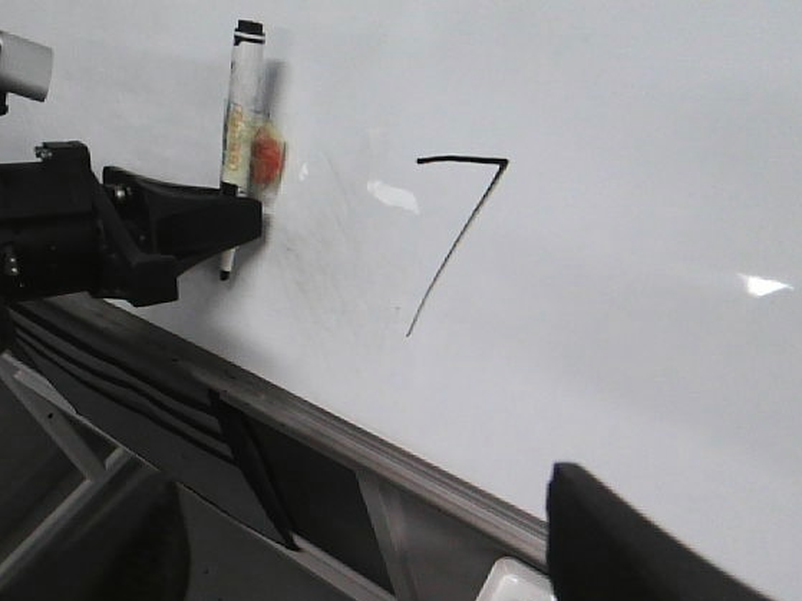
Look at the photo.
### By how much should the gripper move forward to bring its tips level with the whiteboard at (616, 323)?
17.4 centimeters

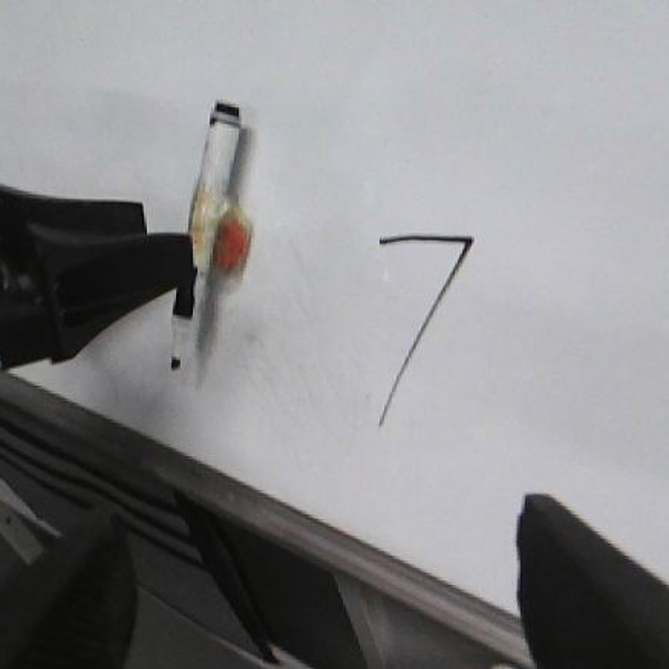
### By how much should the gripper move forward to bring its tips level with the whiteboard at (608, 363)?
17.5 centimeters

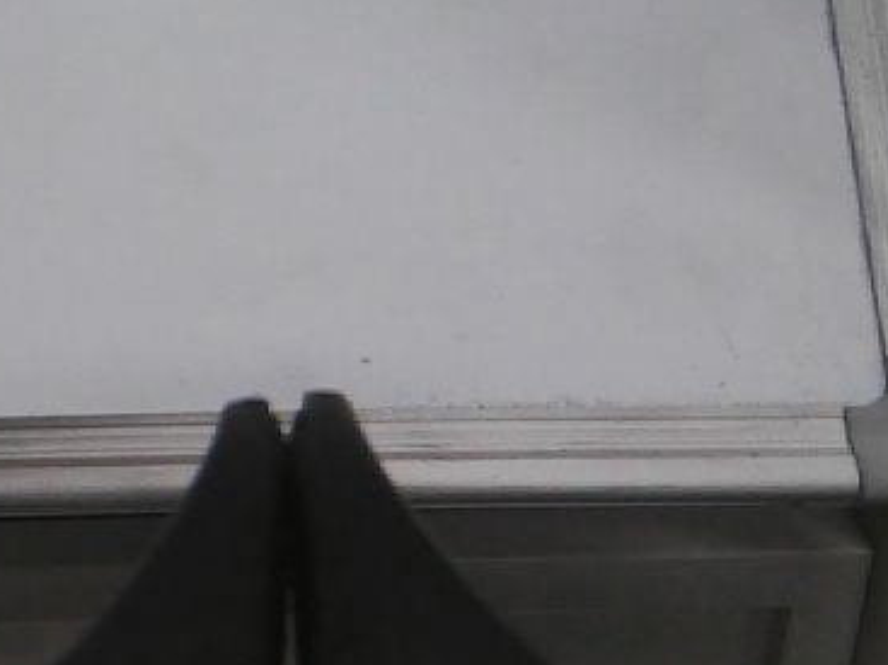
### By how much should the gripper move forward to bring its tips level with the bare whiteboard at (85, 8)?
19.7 centimeters

